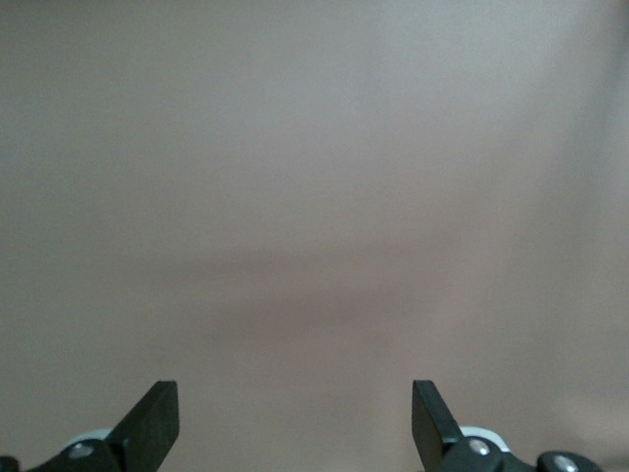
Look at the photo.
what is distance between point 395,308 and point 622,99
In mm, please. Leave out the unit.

471

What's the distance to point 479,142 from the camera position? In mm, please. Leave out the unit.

596

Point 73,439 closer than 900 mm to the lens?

Yes

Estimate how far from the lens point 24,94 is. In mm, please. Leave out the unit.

554

